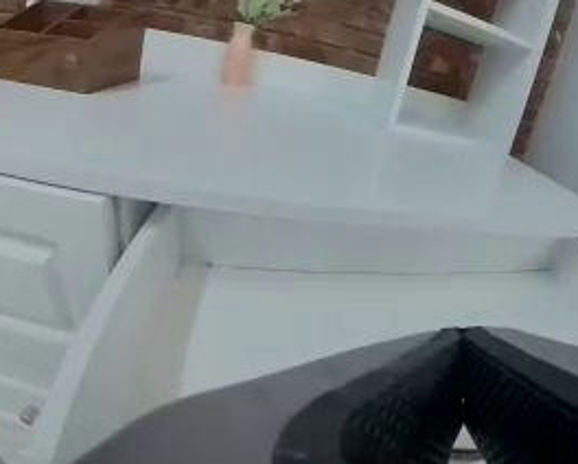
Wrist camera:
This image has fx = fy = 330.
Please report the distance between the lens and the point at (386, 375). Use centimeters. 8 centimeters
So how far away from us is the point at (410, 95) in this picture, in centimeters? 76 centimeters
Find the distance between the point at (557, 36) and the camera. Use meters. 0.68 meters
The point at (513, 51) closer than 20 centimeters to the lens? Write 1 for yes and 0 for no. 0
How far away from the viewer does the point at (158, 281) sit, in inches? 13 inches
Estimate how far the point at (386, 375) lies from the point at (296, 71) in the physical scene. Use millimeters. 783 millimeters
